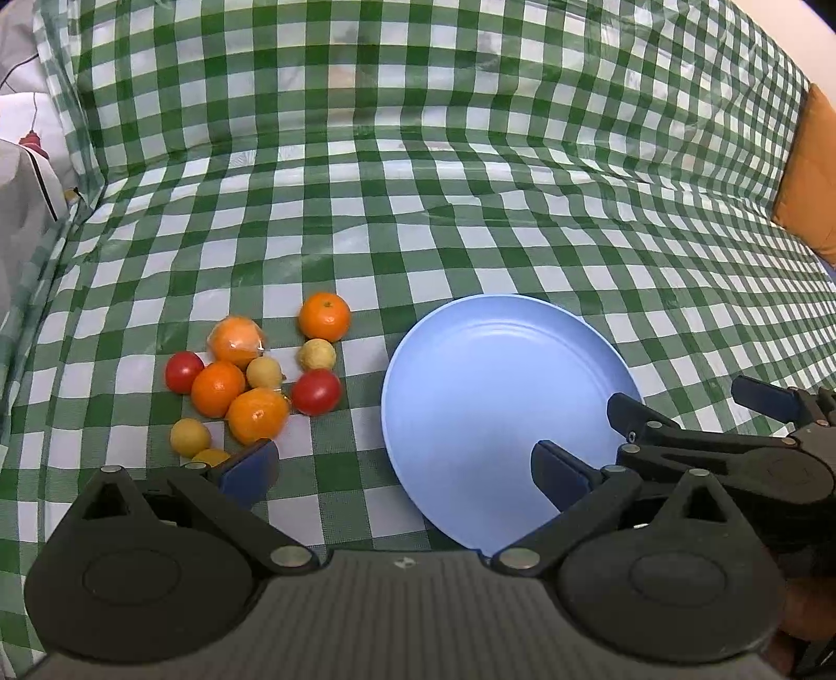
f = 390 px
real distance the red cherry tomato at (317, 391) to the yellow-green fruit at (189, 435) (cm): 8
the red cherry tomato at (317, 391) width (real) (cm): 3
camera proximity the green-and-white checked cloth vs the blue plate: blue plate
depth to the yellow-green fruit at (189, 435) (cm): 19
